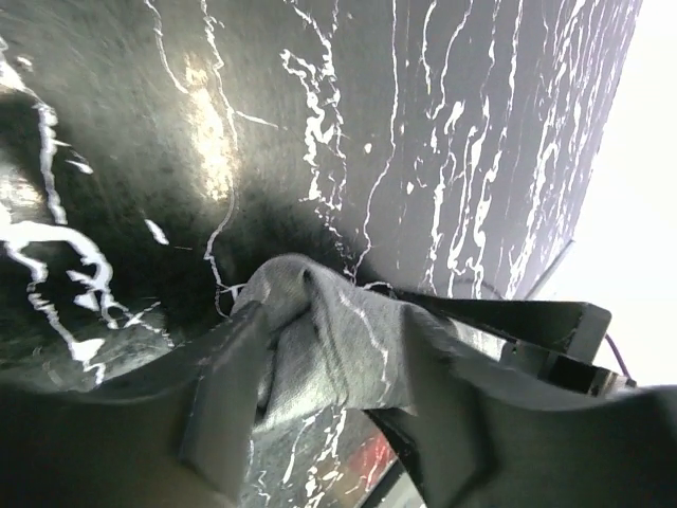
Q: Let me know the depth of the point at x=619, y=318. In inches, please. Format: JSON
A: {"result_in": 29}
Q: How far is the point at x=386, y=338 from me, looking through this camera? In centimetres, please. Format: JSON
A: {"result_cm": 18}
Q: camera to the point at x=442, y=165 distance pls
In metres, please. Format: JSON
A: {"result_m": 0.25}
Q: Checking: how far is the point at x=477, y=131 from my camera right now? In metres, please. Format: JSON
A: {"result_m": 0.27}
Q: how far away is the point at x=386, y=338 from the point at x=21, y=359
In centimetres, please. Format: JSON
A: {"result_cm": 13}
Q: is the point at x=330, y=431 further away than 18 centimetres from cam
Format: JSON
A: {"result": true}
